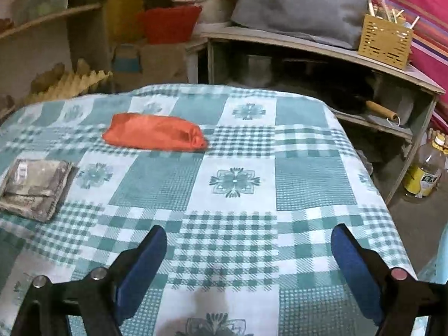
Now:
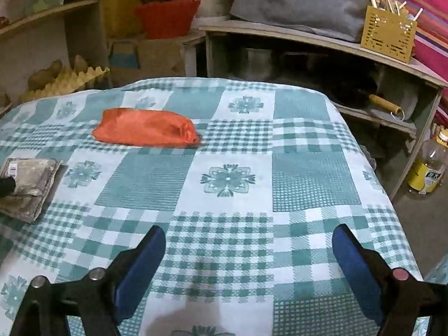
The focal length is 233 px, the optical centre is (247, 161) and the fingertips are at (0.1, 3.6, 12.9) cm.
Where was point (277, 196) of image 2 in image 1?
[280, 197]
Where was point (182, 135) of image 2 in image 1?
[191, 139]
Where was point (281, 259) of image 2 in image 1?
[285, 252]
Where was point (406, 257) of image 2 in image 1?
[398, 251]
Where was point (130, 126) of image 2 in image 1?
[139, 131]
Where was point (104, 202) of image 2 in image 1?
[118, 202]
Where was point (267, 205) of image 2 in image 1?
[271, 205]
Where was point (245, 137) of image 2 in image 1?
[249, 142]
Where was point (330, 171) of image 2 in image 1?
[328, 174]
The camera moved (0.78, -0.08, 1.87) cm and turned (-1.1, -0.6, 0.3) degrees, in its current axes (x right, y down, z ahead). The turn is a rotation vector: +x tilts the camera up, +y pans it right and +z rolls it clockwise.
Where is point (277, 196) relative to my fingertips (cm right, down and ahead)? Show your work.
In image 1: (280, 197)
Lens distortion: small
Without the rotation = (280, 197) rotated by (1.1, 0.6, -0.3) degrees = (283, 192)
Shift in x = 283 − 277 = 6 px, too small to triangulate
Depth by eye ≈ 19.8 cm
Right of the camera = (x − centre x) × depth / focal length = (277 − 247) × 19.8 / 233 = 2.5 cm
Down from the camera = (y − centre y) × depth / focal length = (196 − 161) × 19.8 / 233 = 3.0 cm
From the fingertips = (right, down, depth) − fingertips = (2.5, 3.0, 19.8) − (0.1, 3.6, 12.9) = (2.4, -0.6, 6.9) cm
Between the fingers? no
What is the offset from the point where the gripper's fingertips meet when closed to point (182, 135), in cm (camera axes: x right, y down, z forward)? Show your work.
In image 1: (191, 139)
Lens distortion: small
Without the rotation = (191, 139) rotated by (1.1, 0.6, -0.3) degrees = (193, 135)
Shift in x = 193 − 182 = 11 px
Pixels from centre = 193 − 247 = -54 px
Depth = (focal length × move right − pixels from centre × move ahead) / shift = (233 × 0.78 − (-54) × 1.87) / 11 = (181.74 − (-100.98)) / 11 = 282.72 / 11 = 25.7 cm
Right of the camera ≈ -7.4 cm
Down from the camera ≈ -3.0 cm
From the fingertips = (right, down, depth) − fingertips = (-7.4, -3.0, 25.7) − (0.1, 3.6, 12.9) = (-7.5, -6.6, 12.8) cm
Between the fingers? no
